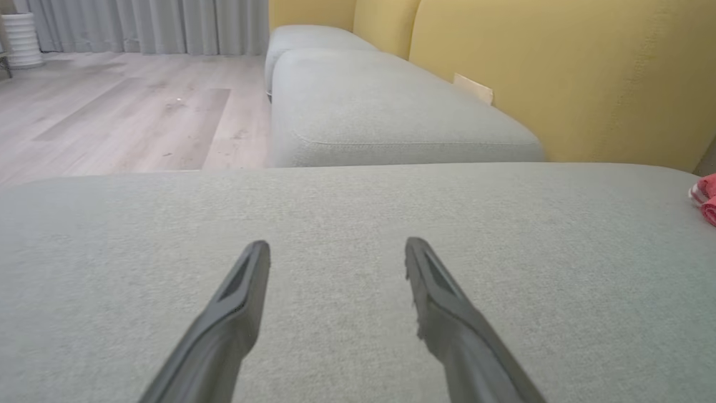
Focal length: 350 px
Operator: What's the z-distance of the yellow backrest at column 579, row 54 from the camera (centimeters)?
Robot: 73
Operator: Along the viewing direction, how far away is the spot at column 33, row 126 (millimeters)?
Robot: 1453
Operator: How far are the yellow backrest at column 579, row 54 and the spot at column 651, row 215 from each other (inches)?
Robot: 19
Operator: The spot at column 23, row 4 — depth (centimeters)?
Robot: 276
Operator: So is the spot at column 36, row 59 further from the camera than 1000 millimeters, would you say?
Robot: Yes
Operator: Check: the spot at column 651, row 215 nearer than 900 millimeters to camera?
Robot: Yes
